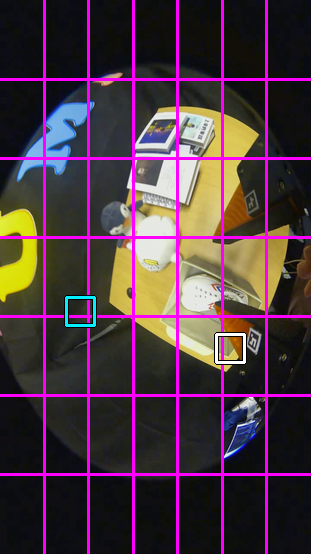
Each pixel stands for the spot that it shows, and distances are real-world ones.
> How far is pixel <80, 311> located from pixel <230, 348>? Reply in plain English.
About 76.2 cm.
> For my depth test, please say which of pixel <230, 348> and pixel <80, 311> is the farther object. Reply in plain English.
Looks like pixel <80, 311>.
